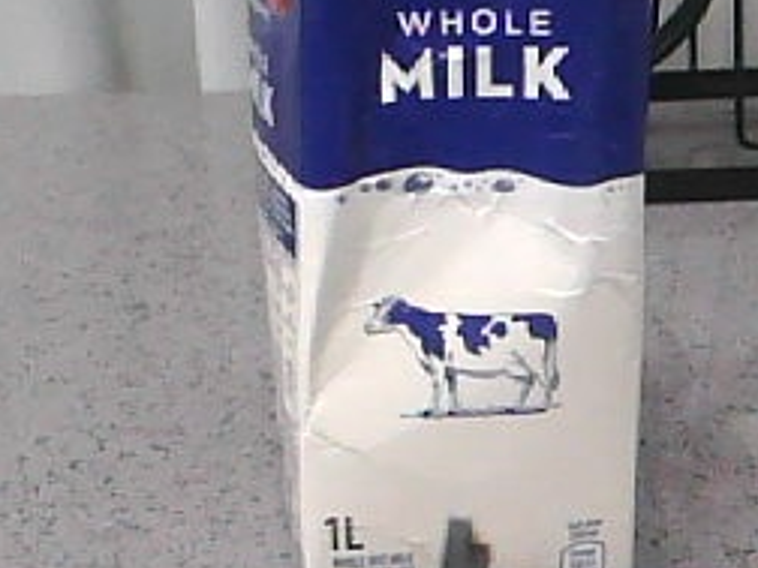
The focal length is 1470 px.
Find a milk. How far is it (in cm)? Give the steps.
Position in the image: (455, 142)
Edges: (258, 165), (643, 150)
Size in pixels = √((643 - 258)² + (165 - 150)²) = 385 px
True size ≈ 7.7 cm
Depth = focal length · true size / size in pixels = 1470 · 7.7 / 385 = 29.4 cm
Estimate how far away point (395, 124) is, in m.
0.277
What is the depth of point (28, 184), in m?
0.612
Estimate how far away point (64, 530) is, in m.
0.381
